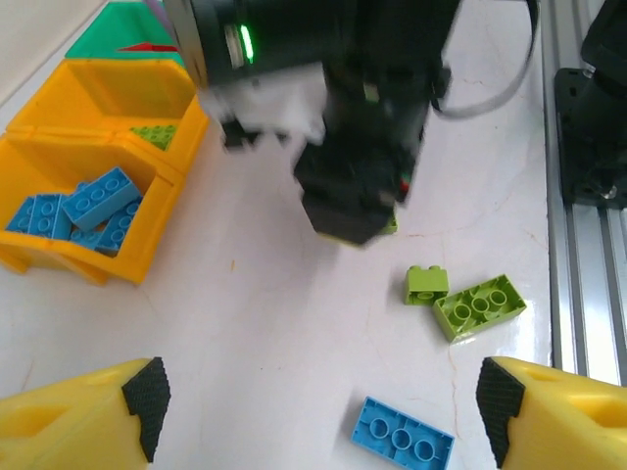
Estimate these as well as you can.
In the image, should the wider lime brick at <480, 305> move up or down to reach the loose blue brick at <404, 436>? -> down
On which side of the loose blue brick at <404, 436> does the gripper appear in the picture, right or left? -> left
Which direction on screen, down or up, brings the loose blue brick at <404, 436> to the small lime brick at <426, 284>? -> up
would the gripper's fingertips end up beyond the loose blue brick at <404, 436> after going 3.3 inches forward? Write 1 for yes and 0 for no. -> 0
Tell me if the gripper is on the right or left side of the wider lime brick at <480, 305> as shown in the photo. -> left
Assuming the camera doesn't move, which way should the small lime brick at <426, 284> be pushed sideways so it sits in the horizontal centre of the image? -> left
